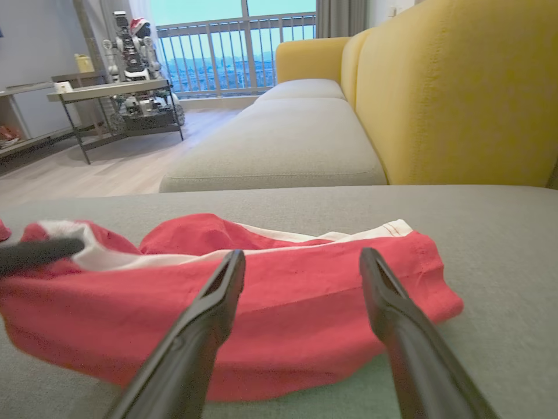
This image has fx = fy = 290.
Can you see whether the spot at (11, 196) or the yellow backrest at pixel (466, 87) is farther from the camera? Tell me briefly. The spot at (11, 196), it's more distant.
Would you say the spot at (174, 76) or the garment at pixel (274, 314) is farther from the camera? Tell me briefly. Probably the spot at (174, 76).
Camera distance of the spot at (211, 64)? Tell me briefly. I'd say 3928 millimeters.
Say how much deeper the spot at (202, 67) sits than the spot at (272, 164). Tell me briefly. The gap is 3272 millimeters.
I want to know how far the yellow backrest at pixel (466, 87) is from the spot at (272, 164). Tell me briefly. Straight line: 412 millimeters.
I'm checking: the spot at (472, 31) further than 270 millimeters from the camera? Yep.
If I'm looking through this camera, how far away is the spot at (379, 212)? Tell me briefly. About 374 millimeters from the camera.
